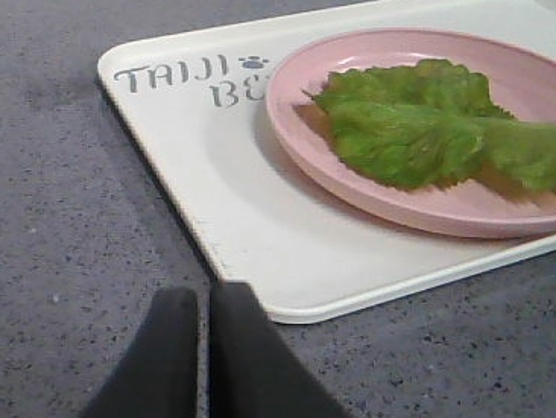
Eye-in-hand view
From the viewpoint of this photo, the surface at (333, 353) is 0.316 m away.
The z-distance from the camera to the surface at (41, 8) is 0.559 m.
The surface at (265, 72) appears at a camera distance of 0.500 m.
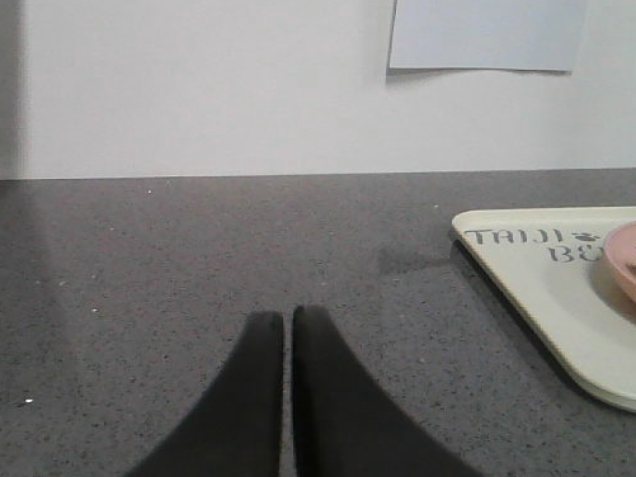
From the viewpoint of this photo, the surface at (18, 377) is 0.331 m away.
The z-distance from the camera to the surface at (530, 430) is 0.312 m.
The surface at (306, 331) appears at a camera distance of 0.105 m.
